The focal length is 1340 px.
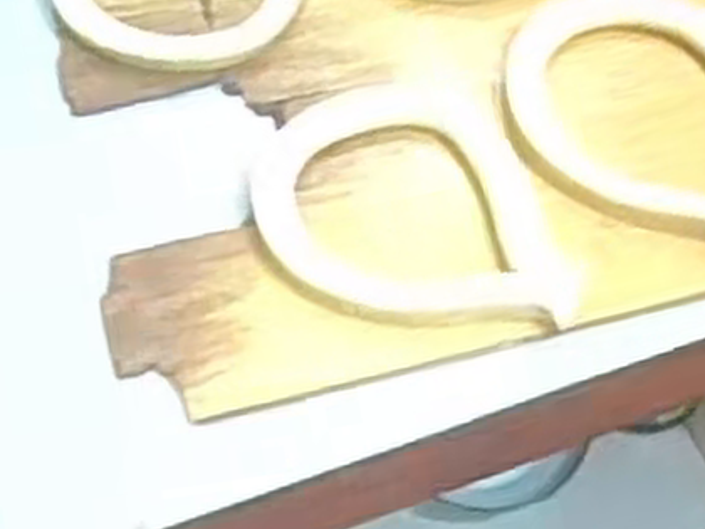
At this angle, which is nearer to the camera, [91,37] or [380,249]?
[380,249]

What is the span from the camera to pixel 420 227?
71.6cm

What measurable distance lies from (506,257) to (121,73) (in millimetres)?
249

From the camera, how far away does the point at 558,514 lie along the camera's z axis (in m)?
1.110

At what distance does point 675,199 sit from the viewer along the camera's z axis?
727 millimetres

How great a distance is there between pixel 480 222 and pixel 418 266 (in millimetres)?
42

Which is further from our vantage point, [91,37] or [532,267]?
[91,37]

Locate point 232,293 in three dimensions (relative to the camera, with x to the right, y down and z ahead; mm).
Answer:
(-62, 15, 693)

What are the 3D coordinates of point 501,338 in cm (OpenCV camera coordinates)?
(7.4, 3.7, 68.2)

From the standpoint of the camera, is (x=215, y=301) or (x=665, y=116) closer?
(x=215, y=301)

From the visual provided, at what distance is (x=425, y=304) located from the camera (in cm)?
69.3

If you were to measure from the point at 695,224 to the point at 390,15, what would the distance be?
21.9 centimetres

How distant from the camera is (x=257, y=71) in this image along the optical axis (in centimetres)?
77.9

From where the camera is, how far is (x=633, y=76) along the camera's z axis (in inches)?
30.42

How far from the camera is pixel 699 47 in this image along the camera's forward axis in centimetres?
78.0

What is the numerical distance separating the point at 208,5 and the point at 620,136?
10.01 inches

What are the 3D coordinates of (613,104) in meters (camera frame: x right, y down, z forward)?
(0.146, -0.090, 0.763)

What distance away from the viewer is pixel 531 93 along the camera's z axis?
2.499ft

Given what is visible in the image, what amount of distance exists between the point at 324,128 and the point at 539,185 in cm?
12.3

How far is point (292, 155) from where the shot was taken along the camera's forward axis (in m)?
0.742

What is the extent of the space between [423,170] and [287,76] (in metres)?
0.104
